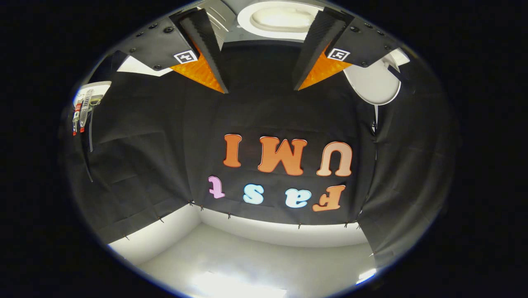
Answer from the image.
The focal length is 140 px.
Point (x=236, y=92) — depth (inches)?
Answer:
45
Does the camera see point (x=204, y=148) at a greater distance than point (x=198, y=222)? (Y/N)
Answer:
N
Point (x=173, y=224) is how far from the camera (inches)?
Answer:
54
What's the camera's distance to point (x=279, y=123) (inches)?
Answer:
43
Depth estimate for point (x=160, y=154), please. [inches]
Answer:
44
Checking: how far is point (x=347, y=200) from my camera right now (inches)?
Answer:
41
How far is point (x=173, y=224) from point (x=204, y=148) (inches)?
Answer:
61
